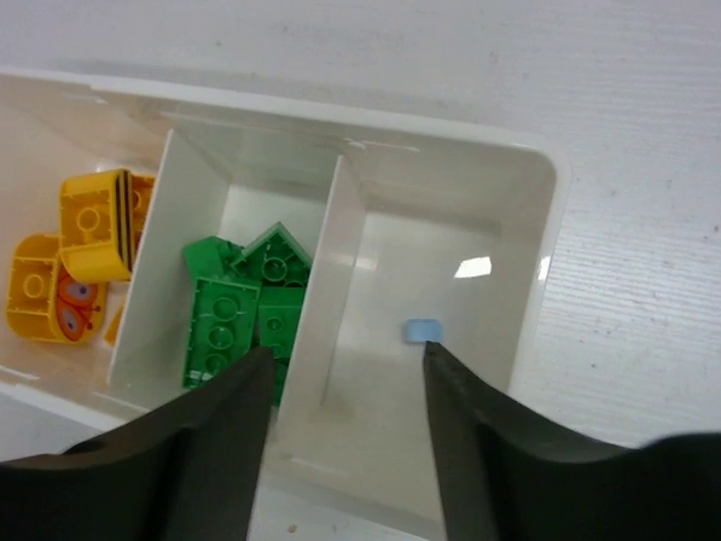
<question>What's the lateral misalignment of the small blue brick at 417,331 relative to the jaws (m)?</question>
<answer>right: 0.033 meters</answer>
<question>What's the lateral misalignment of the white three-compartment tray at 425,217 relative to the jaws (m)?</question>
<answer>right: 0.039 meters</answer>
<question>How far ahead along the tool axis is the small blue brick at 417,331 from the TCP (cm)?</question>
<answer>6.6 centimeters</answer>
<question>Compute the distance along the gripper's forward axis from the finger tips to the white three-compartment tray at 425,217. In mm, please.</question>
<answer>114 millimeters</answer>
